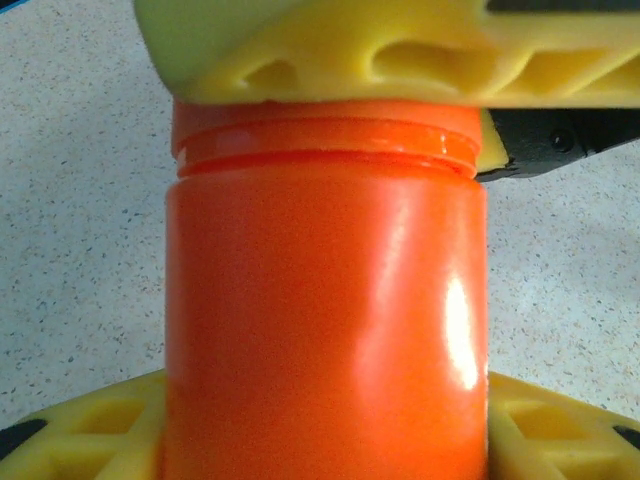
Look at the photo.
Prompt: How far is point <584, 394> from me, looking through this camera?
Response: From the viewpoint of this photo, point <584, 394> is 0.270 metres away.

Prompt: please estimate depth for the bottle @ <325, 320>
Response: The bottle @ <325, 320> sits 0.054 metres from the camera.

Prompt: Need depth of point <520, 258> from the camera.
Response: The camera is separated from point <520, 258> by 0.318 metres.

